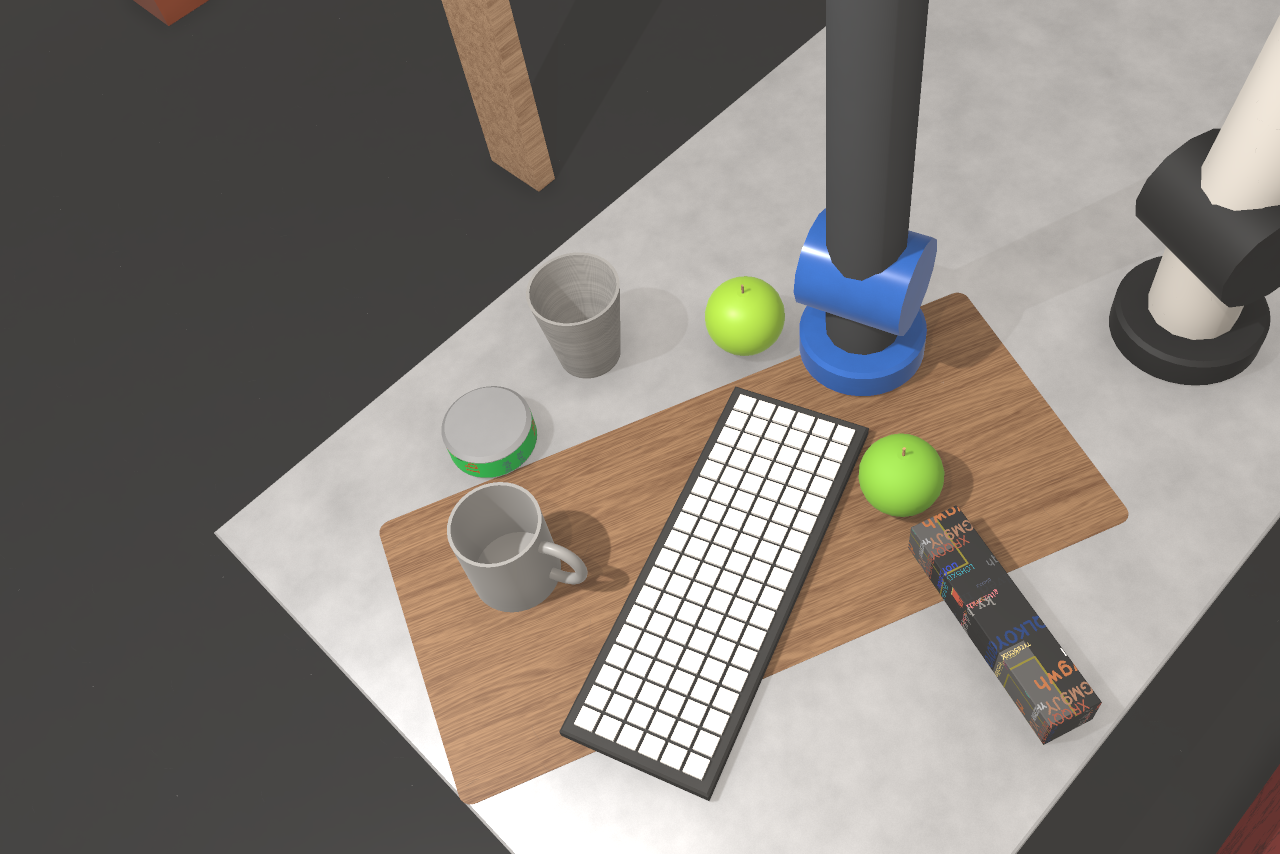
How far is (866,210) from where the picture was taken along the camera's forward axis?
0.907 m

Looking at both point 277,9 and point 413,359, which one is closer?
point 413,359

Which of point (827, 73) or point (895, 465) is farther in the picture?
point (895, 465)

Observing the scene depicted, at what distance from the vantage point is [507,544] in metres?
1.039

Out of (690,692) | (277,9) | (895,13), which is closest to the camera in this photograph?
(895,13)

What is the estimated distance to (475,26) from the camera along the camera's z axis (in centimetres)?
207.3

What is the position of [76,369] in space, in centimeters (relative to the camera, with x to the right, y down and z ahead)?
(-108.8, -11.1, 225.8)

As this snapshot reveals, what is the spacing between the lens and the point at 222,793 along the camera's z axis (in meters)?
1.755

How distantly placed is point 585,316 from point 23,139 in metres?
2.101

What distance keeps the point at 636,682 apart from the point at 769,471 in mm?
224

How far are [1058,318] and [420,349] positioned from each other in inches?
52.85

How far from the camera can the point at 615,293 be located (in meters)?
1.058

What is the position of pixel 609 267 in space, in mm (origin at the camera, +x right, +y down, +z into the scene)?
(-28, -147, 1077)

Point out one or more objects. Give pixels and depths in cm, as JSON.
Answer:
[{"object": "can", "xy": [489, 432], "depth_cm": 107.0}, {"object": "cup", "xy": [574, 301], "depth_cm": 113.2}]

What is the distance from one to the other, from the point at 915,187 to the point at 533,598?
1.930 feet

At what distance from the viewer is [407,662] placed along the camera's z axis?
3.260ft

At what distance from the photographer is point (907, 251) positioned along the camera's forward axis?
970mm

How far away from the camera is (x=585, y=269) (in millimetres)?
1102
